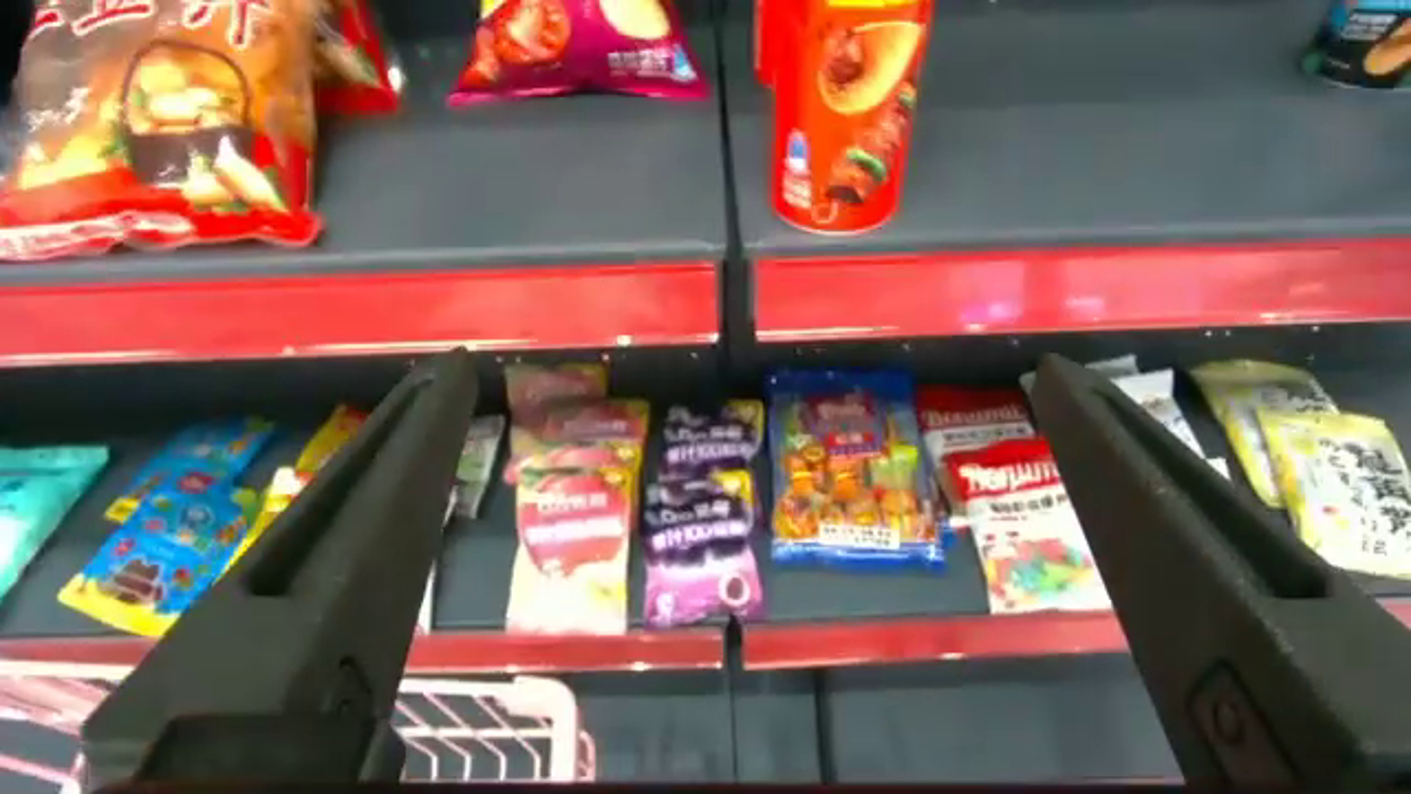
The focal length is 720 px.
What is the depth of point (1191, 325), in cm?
35.5
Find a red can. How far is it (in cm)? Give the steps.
Position in the image: (845, 87)
Edge pixels: (774, 116), (913, 116)
Size in pixels = 913 - 774 = 139 px
True size ≈ 6.2 cm
Depth = focal length × true size / size in pixels = 720 × 6.2 / 139 = 32.1 cm
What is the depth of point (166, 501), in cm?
80.2
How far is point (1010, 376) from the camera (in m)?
0.832
